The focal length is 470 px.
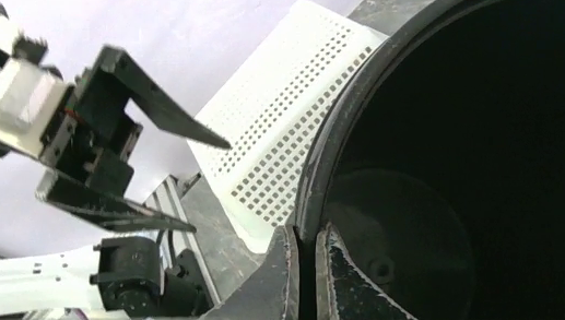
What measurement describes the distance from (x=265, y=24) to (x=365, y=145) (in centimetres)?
67.7

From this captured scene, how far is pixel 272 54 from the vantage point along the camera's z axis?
26.49 inches

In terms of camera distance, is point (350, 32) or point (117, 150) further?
point (350, 32)

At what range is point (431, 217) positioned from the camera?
0.22 metres

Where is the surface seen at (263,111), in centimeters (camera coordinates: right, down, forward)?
(-2.2, -6.0, 60.3)

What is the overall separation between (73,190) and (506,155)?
300 millimetres

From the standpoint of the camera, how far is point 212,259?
0.68 m

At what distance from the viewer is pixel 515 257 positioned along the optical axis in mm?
211

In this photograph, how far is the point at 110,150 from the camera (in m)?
0.40

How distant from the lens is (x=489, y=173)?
20.9 centimetres

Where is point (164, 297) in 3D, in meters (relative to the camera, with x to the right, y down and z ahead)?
(-0.153, 0.180, 0.619)

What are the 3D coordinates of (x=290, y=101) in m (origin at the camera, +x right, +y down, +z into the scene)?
(0.010, -0.072, 0.583)

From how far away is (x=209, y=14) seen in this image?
0.80 metres

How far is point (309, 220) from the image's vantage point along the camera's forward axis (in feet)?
0.41

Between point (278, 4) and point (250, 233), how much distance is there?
0.42m

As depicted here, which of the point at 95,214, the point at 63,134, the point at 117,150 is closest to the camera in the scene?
the point at 63,134

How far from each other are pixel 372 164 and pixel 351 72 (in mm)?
376

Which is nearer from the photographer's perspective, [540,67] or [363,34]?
[540,67]

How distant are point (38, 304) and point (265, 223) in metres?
0.28

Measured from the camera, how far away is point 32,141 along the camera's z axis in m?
0.34

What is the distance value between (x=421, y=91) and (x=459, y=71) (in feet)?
0.05

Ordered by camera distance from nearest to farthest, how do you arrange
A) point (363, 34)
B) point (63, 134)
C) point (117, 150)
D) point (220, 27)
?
point (63, 134)
point (117, 150)
point (363, 34)
point (220, 27)

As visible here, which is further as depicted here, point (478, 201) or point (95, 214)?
point (95, 214)
